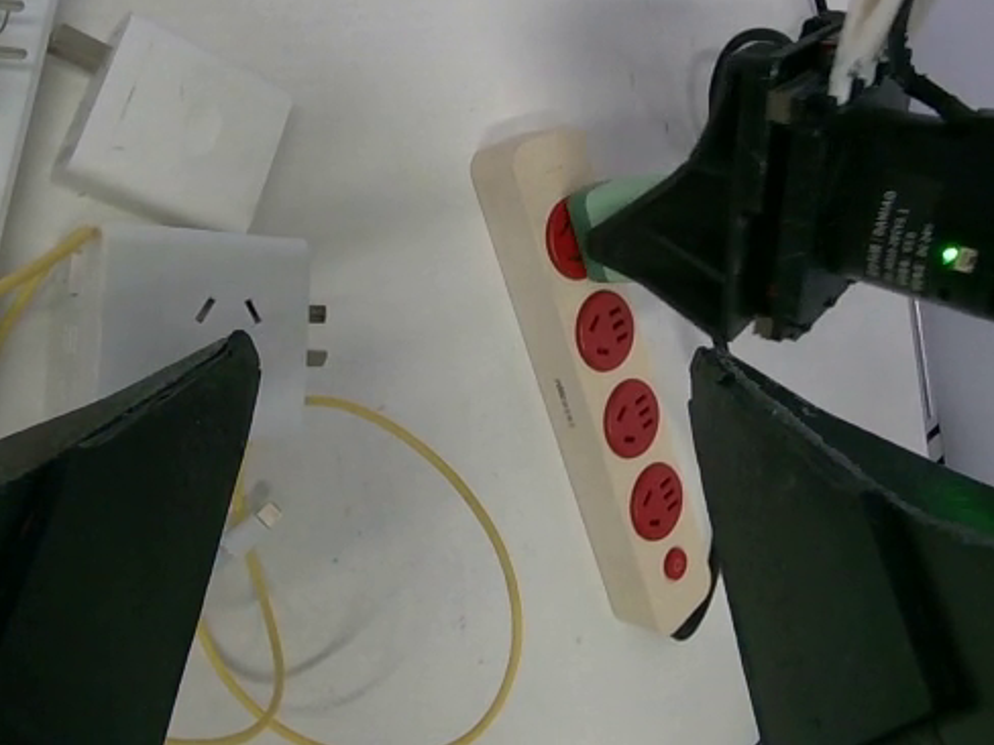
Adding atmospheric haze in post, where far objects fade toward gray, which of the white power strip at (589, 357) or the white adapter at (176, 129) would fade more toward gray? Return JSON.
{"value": "the white power strip"}
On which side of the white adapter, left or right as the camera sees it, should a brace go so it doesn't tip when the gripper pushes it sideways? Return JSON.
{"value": "left"}
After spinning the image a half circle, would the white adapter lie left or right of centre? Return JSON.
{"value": "right"}
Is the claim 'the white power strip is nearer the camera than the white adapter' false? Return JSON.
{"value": "yes"}
